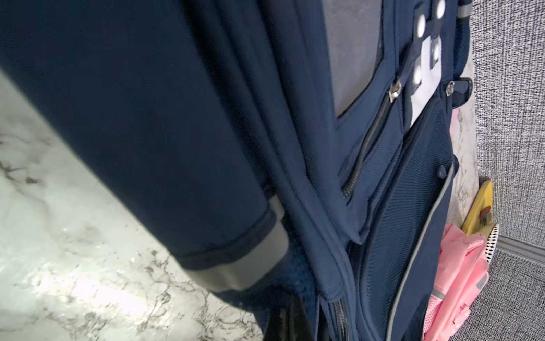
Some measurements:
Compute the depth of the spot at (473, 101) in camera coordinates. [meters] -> The spot at (473, 101) sits about 0.431 meters away.
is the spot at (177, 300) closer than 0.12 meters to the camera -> No
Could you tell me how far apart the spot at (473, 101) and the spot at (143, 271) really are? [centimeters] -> Estimated: 57.8 centimeters.
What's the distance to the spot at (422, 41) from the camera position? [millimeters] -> Roughly 158 millimeters.
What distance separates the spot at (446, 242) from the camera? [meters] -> Its depth is about 0.386 meters.
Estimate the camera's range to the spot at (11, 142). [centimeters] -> About 9.9 centimeters.
